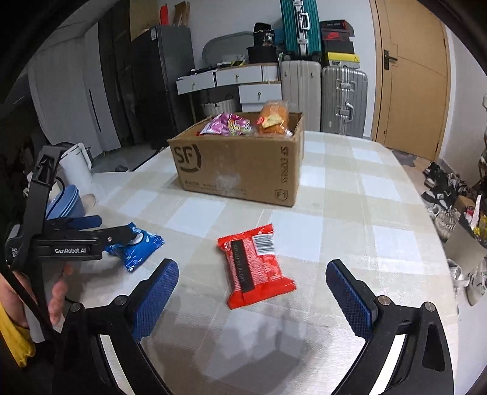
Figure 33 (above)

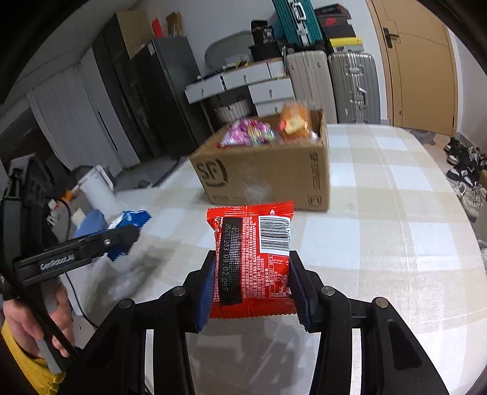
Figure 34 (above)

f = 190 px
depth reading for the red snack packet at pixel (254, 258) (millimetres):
105
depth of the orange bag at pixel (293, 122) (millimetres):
219
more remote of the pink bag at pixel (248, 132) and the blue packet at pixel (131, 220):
pink bag
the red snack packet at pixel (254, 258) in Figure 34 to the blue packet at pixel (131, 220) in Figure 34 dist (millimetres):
162
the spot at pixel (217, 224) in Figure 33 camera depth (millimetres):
262
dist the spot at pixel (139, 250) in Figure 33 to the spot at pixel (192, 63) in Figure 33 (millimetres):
2365
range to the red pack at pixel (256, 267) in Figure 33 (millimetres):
183
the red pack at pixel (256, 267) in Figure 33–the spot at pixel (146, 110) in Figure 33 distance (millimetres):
2397
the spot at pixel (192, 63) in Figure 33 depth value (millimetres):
1631
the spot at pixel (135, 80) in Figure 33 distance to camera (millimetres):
1518
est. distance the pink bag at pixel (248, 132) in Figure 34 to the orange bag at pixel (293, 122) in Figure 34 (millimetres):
101
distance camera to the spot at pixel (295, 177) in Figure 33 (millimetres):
242
